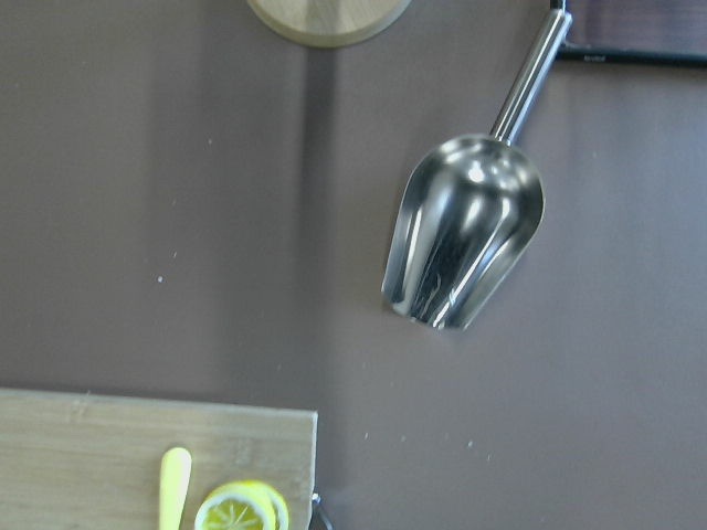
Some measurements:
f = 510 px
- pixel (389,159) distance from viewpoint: 16.0 inches
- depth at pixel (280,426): 15.4 inches
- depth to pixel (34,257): 16.4 inches
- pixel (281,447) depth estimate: 15.4 inches
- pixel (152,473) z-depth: 15.5 inches
